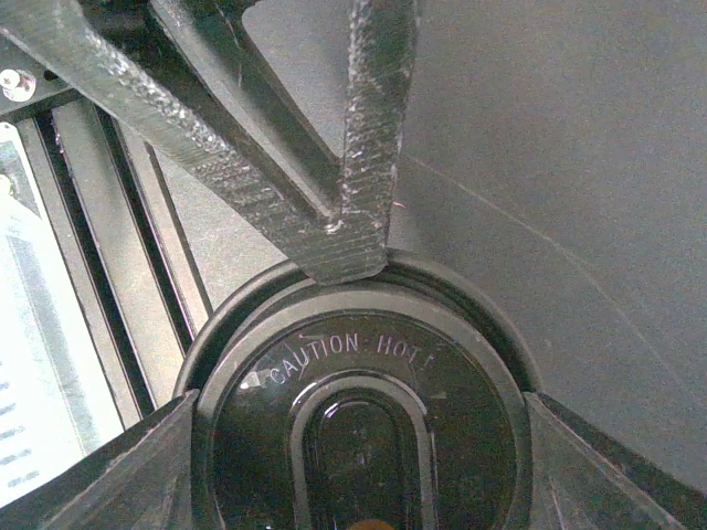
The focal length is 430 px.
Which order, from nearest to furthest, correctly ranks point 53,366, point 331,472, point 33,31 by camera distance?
point 33,31, point 331,472, point 53,366

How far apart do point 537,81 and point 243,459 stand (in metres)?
0.220

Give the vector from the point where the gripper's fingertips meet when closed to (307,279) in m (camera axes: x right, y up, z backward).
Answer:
(-0.012, 0.030, -0.005)

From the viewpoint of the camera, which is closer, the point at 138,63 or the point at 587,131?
the point at 138,63

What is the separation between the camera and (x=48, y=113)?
0.216 metres

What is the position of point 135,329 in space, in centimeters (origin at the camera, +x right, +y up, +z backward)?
(-10.4, -3.1, -20.9)

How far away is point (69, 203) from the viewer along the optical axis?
0.698 ft

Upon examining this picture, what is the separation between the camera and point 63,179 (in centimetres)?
21.4

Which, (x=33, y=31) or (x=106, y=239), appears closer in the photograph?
(x=33, y=31)

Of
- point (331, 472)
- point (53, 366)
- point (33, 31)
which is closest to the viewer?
point (33, 31)

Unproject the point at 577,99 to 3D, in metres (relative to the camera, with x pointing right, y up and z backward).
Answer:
(0.115, 0.084, -0.216)

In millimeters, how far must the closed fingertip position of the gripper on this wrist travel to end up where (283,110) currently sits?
78

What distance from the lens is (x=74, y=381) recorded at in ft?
0.677

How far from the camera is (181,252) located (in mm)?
212

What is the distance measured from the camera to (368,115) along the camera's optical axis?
70 millimetres

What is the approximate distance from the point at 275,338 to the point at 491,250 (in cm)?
15.3

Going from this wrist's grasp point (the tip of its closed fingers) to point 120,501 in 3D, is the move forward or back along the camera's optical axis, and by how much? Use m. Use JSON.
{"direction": "back", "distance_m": 0.028}

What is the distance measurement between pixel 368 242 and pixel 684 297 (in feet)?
0.664

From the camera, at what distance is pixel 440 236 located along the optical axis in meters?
0.212

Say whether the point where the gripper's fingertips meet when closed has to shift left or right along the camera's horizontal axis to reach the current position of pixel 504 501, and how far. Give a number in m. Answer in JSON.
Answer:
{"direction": "right", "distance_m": 0.028}

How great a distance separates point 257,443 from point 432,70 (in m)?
0.198

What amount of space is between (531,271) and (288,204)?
16.5 centimetres

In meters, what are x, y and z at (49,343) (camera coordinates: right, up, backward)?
(-0.146, -0.038, -0.208)

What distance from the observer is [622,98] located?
0.216m

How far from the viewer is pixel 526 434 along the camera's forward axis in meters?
0.087

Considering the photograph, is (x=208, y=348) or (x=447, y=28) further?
(x=447, y=28)
